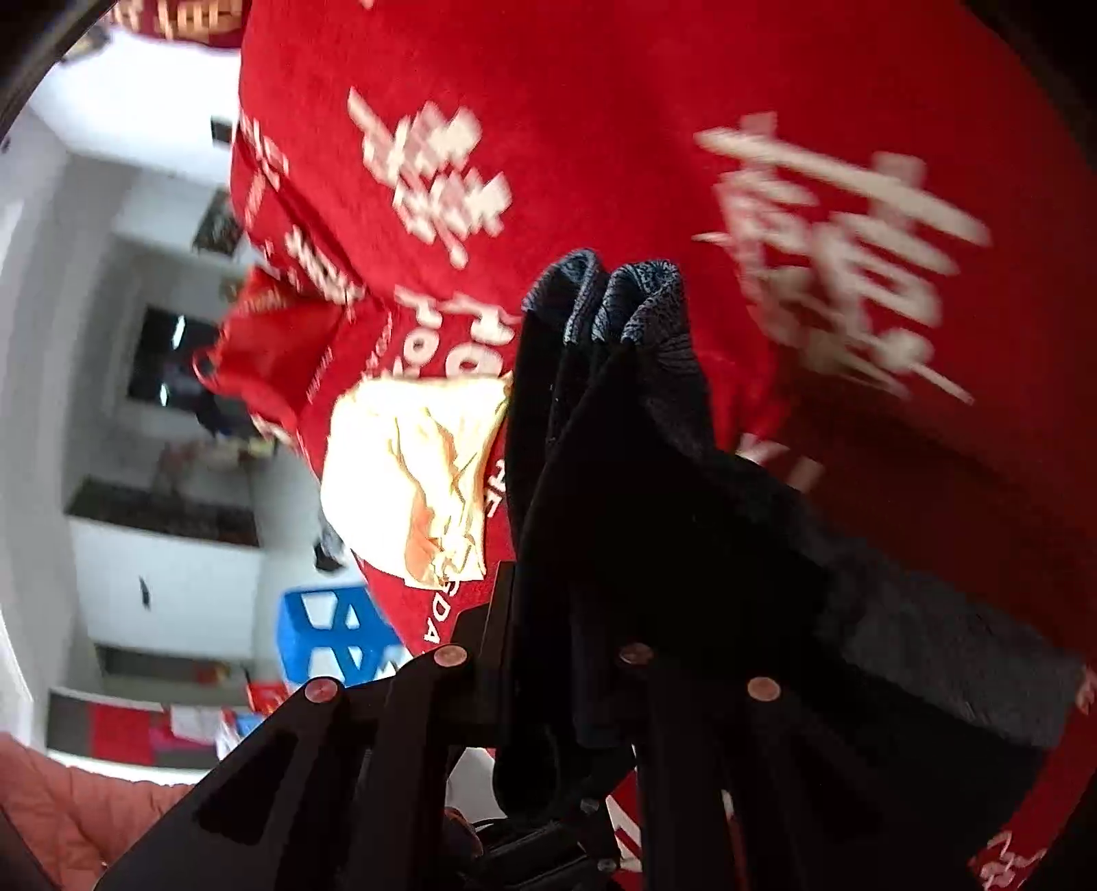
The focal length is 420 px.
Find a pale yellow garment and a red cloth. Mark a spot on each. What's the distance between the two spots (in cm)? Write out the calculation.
Pale yellow garment: pixel (402, 486), depth ~ 58.7 cm
Red cloth: pixel (828, 239), depth ~ 14.9 cm
Offset in the image plane ~ 36.8 cm
Depth offset = 58.7 - 14.9 = 43.8 cm
Distance = sqrt(offset in the image plane**2 + depth offset**2) = sqrt(36.8**2 + 43.8**2) = 57.2 cm
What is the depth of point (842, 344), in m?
0.191
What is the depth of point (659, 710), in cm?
6.4
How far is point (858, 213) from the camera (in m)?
0.124
